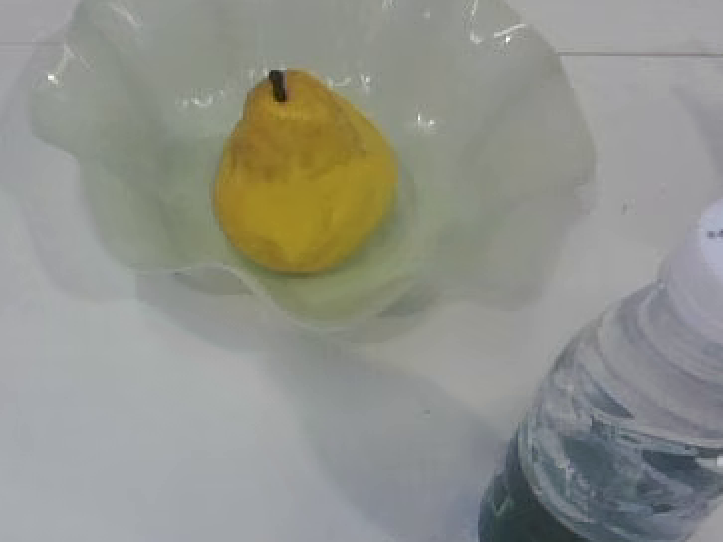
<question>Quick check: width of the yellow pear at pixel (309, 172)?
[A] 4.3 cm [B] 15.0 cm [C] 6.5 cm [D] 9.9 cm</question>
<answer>C</answer>
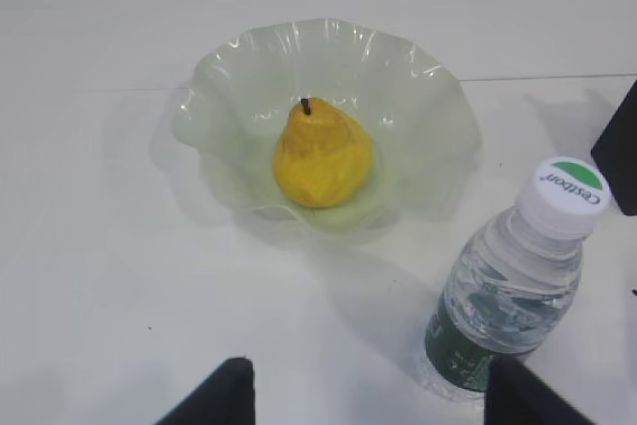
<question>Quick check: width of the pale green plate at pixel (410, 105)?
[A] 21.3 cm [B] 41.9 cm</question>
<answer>A</answer>
